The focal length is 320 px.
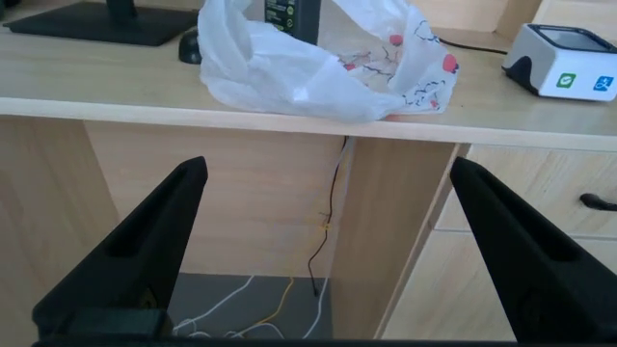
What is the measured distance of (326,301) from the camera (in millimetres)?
1156

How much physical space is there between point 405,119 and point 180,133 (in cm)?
69.6

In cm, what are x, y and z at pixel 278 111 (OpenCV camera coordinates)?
(-2.5, -6.8, 30.3)

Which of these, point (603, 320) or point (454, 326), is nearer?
point (603, 320)

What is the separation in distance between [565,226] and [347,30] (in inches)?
16.16

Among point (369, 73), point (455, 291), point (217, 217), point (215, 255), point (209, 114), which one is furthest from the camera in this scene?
point (215, 255)

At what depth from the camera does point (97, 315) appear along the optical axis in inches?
2.46

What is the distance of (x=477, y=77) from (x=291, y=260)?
2.996 feet

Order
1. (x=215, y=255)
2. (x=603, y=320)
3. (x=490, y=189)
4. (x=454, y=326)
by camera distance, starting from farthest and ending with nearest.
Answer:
1. (x=215, y=255)
2. (x=454, y=326)
3. (x=490, y=189)
4. (x=603, y=320)

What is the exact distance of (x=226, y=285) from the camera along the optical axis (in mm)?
1189

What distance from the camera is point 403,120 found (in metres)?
0.315

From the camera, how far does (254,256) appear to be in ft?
3.869

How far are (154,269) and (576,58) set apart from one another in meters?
0.499

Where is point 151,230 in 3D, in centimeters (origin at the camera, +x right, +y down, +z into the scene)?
(-4.3, 1.4, 8.9)

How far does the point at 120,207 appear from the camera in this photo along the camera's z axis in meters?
1.035

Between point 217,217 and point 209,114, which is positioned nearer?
point 209,114

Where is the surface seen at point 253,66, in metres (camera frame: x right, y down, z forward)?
(-0.035, -0.079, 0.215)

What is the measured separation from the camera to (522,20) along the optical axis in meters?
0.638

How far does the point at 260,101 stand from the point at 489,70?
0.382 meters

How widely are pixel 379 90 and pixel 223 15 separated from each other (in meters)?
0.184

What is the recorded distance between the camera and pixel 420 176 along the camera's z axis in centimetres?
43.8

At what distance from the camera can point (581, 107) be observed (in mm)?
387
